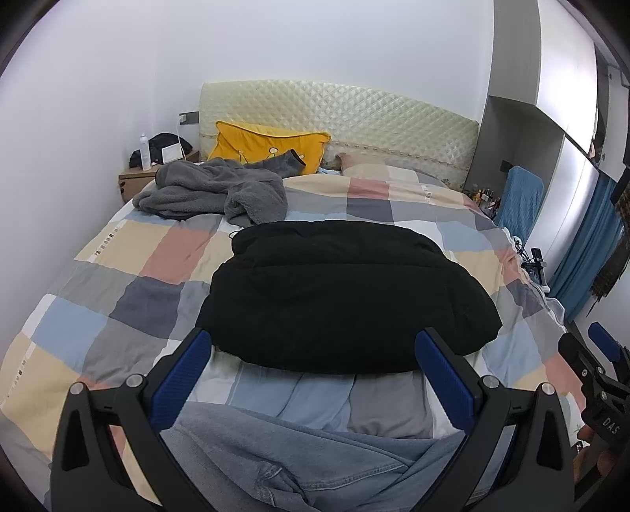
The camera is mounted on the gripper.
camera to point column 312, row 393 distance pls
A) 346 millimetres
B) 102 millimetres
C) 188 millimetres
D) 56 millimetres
A
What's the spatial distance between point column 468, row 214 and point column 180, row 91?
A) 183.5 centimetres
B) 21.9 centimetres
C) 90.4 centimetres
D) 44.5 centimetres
A
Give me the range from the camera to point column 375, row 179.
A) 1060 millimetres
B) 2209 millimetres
A
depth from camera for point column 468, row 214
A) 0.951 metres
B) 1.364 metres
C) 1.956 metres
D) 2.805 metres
A
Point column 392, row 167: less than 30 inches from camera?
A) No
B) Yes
A
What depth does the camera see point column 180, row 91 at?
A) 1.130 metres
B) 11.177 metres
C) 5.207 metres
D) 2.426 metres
A
